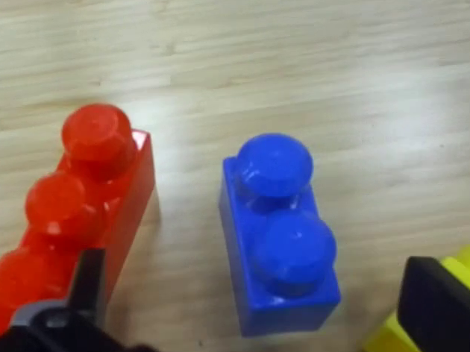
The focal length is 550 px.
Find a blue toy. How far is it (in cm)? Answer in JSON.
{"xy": [280, 240], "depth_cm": 17.0}
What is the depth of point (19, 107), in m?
0.272
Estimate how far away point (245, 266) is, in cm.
18.0
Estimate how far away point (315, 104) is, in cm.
26.1
